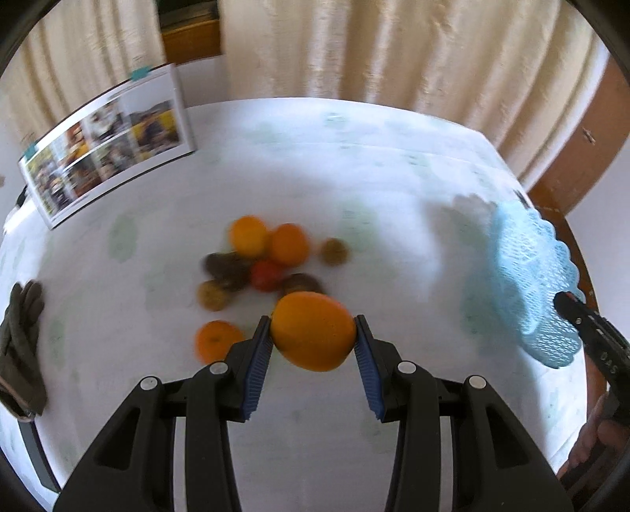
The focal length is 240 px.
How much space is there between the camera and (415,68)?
1.427ft

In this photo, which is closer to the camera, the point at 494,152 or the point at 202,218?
the point at 202,218

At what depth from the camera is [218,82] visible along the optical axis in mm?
497

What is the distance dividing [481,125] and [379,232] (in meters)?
0.745

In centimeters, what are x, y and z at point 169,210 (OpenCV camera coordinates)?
(-16.7, -5.7, 24.3)

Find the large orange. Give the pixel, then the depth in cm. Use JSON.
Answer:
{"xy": [313, 332], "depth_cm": 9.8}

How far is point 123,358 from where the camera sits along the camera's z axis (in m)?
0.163

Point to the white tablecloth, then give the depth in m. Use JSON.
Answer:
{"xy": [354, 166], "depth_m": 0.294}

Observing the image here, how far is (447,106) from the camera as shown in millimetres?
589

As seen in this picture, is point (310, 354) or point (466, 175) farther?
point (466, 175)

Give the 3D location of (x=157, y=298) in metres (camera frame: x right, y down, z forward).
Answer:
(-0.148, 0.037, 0.195)

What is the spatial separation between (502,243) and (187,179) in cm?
41.5

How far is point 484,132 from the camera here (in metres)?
0.602

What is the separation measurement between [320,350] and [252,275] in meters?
0.115

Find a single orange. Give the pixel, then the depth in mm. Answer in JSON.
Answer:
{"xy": [217, 341], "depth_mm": 157}

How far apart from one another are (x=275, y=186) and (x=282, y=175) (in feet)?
0.065

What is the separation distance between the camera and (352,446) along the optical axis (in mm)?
151

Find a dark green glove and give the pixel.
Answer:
(20, 339)

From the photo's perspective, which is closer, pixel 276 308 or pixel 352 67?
pixel 276 308

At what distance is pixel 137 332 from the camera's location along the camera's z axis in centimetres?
17.7

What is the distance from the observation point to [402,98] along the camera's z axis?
53.0 cm
